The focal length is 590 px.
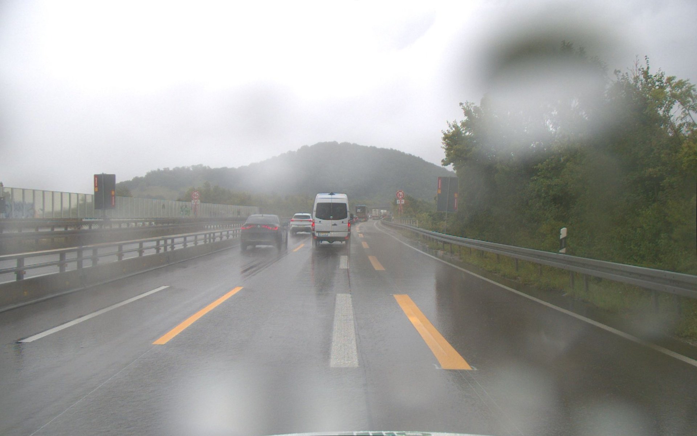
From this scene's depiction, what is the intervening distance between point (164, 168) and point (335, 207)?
2764 cm

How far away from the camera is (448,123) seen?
40625 millimetres

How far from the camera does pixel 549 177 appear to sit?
83.7ft

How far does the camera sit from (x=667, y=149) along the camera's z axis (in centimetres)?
1627

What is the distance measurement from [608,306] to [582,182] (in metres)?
13.9

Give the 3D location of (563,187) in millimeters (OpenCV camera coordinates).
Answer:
(9037, -1114, 25316)

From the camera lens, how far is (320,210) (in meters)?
28.9

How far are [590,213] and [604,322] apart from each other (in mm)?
12404

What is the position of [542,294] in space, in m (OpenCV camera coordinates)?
(4.41, 1.77, 13.73)

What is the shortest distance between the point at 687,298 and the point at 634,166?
35.7ft

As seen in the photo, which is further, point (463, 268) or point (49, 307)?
point (463, 268)

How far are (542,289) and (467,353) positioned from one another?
739 cm

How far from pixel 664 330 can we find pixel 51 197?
7137 cm

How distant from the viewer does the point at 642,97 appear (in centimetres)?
1704

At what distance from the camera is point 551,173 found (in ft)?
83.0

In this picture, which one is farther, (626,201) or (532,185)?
(532,185)

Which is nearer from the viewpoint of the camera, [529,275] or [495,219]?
[529,275]

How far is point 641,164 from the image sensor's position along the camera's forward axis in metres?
17.2

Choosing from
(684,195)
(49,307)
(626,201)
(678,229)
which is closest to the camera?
(49,307)

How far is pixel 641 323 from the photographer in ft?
29.7

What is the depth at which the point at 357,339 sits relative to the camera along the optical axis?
765 centimetres

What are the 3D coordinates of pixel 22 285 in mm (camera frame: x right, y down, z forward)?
(-5005, 1023, 8851)

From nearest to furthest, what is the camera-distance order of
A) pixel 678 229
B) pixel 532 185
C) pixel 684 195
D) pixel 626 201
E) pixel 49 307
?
1. pixel 49 307
2. pixel 678 229
3. pixel 684 195
4. pixel 626 201
5. pixel 532 185
